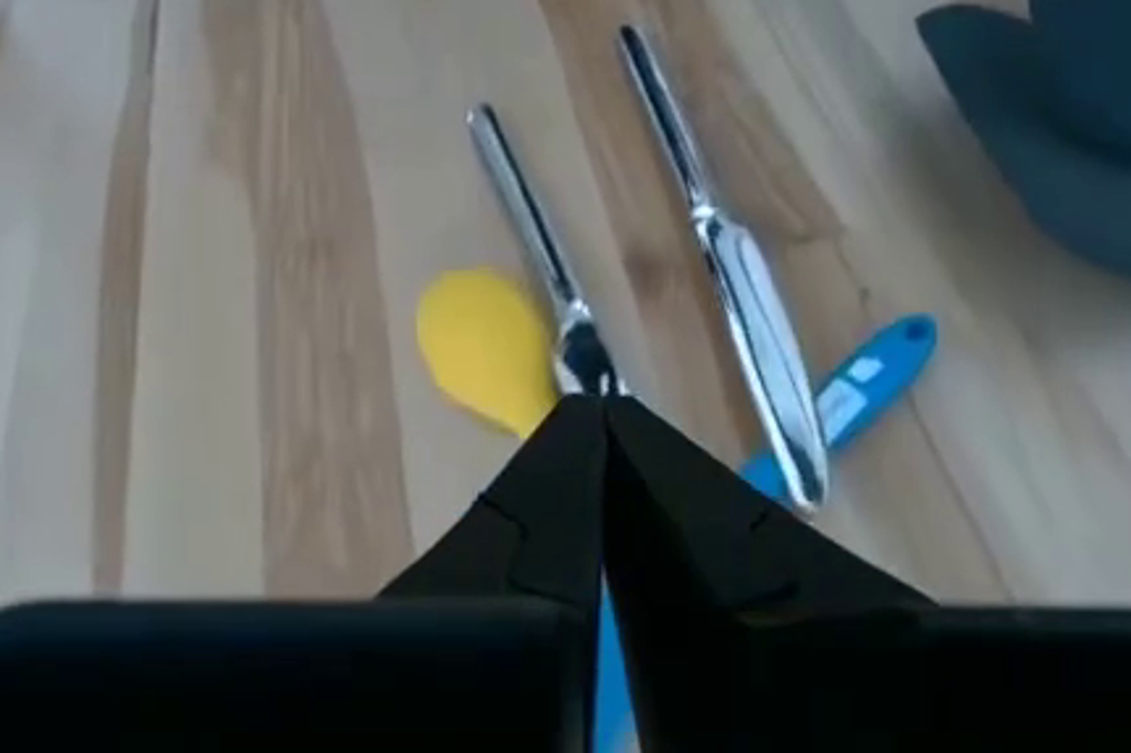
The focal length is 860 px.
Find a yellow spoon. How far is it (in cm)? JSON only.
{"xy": [481, 331], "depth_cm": 29.2}
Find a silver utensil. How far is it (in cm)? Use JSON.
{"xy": [762, 329], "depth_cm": 28.0}
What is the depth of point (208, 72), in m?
0.382
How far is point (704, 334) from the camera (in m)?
0.293
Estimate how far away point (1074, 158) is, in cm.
28.0
